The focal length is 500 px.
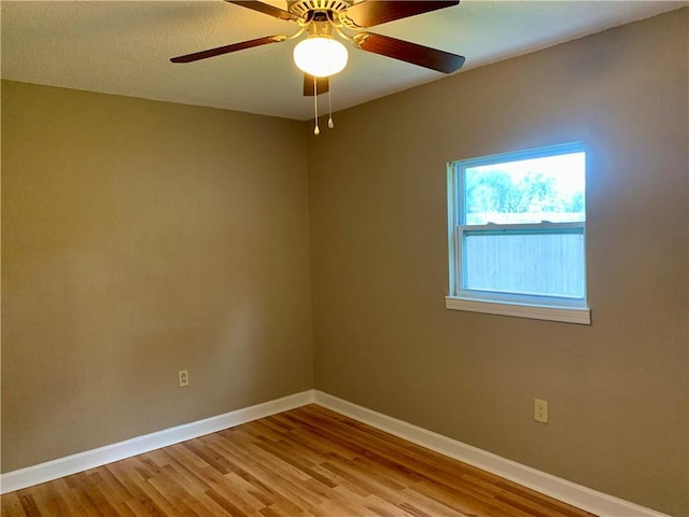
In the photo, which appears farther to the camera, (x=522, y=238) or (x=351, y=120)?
(x=351, y=120)

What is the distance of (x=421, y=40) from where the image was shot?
2.50 metres

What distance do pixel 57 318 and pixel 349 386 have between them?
211 cm

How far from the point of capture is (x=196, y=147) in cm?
364

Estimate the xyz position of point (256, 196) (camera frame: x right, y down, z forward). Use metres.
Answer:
(-0.69, -0.49, 3.97)

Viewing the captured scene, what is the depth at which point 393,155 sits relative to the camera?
350 cm

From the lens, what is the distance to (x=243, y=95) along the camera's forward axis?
339cm

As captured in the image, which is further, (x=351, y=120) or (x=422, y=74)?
(x=351, y=120)

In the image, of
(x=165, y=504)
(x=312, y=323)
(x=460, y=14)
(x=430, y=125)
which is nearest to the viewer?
(x=460, y=14)

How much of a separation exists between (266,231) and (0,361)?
6.39 feet

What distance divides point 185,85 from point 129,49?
659mm

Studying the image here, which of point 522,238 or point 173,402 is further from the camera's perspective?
point 173,402

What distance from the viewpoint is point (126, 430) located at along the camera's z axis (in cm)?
338

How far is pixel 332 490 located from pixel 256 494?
1.39ft

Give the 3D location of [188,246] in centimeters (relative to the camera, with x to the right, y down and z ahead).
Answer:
(-112, -9, 362)

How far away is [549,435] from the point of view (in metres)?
2.73

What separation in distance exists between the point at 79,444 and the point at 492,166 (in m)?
3.10

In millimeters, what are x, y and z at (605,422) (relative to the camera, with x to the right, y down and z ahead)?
(1301, 818, 2510)

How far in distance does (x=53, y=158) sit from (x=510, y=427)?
10.4ft

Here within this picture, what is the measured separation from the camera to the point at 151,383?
11.4 feet

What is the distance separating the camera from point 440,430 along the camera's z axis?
330 centimetres

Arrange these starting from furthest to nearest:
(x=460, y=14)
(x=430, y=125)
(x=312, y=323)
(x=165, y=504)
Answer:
(x=312, y=323)
(x=430, y=125)
(x=165, y=504)
(x=460, y=14)

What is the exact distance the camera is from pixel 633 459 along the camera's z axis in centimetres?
241
